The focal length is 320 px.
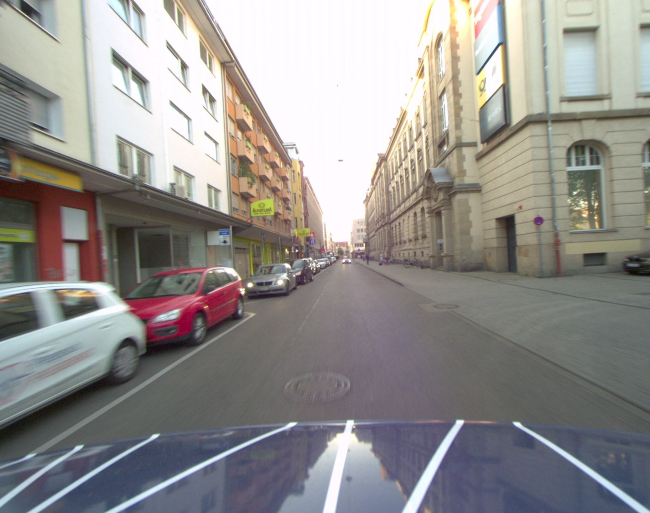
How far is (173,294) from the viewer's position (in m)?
8.05

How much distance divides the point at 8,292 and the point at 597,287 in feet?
58.9

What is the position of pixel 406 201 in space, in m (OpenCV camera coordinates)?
(10.23, -6.78, 39.10)

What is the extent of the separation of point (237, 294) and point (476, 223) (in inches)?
625

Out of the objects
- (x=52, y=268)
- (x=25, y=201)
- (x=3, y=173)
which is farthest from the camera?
(x=52, y=268)

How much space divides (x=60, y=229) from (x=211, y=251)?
1008cm

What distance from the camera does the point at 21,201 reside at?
8414mm

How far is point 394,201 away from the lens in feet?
158

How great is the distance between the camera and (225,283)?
8722 mm

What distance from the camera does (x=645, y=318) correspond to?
6253mm

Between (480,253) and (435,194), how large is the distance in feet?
19.8

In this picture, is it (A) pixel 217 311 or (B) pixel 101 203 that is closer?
(A) pixel 217 311

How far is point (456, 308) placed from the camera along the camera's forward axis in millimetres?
9008

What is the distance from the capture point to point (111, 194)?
1052cm

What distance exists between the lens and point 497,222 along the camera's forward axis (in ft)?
57.6

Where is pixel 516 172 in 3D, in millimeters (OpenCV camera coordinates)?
(9380, -4101, 15001)

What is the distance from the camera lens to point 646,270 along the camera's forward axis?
1141 centimetres

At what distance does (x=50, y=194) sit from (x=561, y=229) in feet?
59.9

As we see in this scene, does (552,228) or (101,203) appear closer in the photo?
(101,203)

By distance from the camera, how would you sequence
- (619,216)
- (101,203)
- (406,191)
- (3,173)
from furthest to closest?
1. (406,191)
2. (619,216)
3. (101,203)
4. (3,173)

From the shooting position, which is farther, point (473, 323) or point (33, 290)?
point (33, 290)

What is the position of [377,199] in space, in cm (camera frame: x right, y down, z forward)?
(1141, -1192, 6756)

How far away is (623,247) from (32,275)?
21001 millimetres
